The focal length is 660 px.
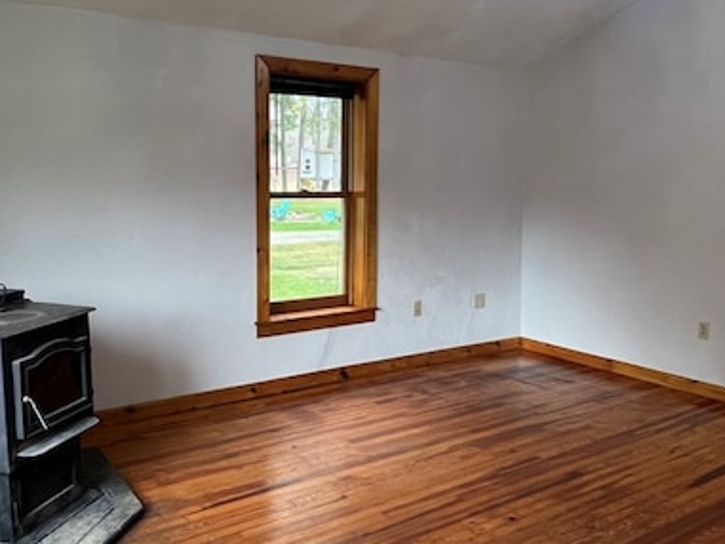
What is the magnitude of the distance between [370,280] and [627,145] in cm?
202

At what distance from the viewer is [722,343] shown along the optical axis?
4.19 metres

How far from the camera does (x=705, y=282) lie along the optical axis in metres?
4.24

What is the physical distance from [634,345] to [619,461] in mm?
1610

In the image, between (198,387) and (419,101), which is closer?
(198,387)

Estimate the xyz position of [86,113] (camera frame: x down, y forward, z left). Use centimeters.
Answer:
(-82, 331, 143)

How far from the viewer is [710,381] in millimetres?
4242

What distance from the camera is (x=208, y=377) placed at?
3.90 metres

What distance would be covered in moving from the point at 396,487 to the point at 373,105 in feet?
8.36

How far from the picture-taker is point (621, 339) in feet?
15.5

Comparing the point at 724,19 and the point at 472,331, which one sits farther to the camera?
the point at 472,331

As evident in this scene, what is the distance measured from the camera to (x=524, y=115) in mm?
5230

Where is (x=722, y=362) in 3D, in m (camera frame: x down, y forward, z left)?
(0.56, 4.19, -2.24)

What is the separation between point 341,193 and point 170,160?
1290 millimetres

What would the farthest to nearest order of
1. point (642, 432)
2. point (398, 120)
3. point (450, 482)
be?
point (398, 120)
point (642, 432)
point (450, 482)

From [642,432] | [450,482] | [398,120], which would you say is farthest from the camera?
[398,120]

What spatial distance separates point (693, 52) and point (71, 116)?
373 centimetres

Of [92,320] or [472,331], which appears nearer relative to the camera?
[92,320]

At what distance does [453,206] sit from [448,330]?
94cm

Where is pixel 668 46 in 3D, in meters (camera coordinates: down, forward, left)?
(-1.47, 4.27, -1.99)

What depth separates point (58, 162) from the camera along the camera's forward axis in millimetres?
3262

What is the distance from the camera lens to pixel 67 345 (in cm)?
255

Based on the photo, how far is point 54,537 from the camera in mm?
2406
